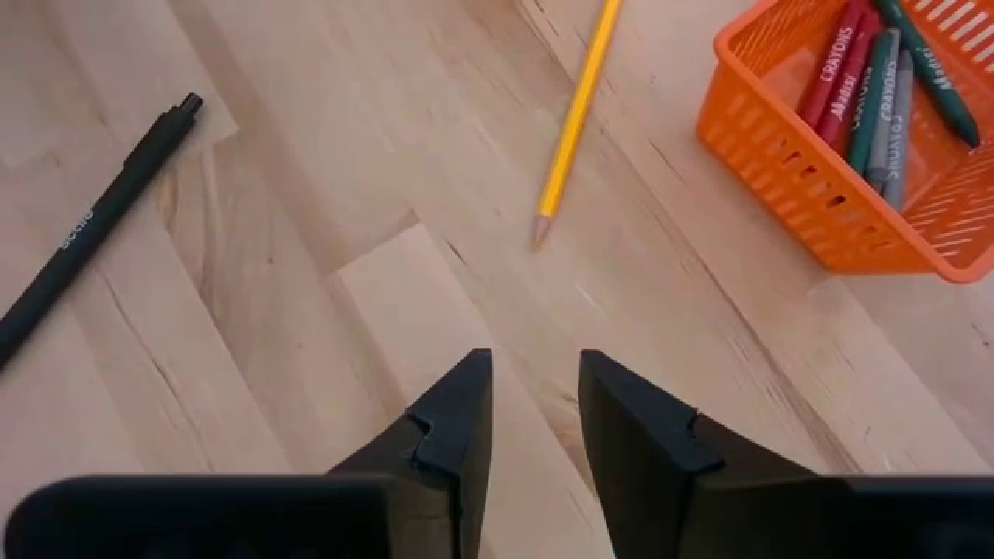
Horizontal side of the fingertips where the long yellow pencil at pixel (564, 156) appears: right
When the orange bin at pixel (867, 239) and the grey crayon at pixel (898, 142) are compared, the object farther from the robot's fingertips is the grey crayon.
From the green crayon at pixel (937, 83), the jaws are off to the left as seen in the photo.
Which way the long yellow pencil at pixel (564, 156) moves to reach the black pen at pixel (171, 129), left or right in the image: left.
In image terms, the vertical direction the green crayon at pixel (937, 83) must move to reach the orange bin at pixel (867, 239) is down.
